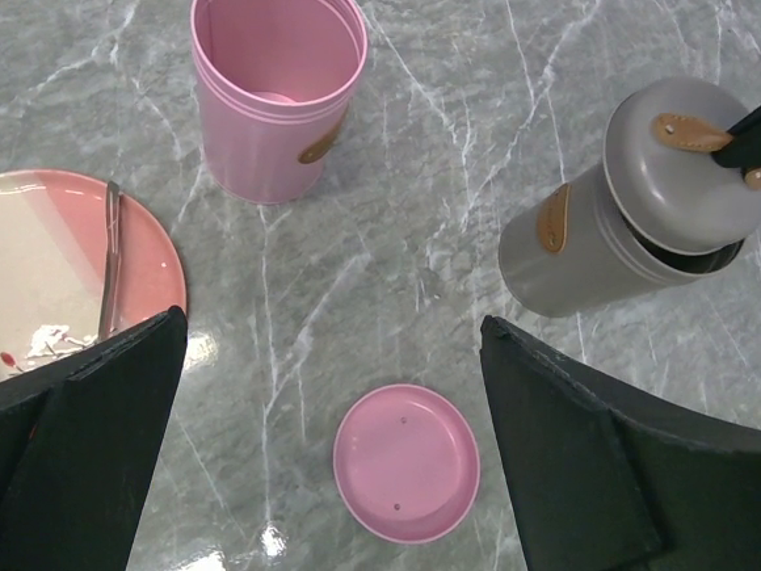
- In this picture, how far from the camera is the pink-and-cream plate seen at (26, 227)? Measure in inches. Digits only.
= 15.0
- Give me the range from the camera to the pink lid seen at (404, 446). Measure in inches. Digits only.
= 15.8
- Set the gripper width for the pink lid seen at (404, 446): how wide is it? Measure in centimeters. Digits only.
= 11.1
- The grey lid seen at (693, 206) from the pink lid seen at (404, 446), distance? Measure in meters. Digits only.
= 0.259
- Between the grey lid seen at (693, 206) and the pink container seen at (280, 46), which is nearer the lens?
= grey lid
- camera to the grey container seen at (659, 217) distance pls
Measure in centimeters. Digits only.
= 29.3
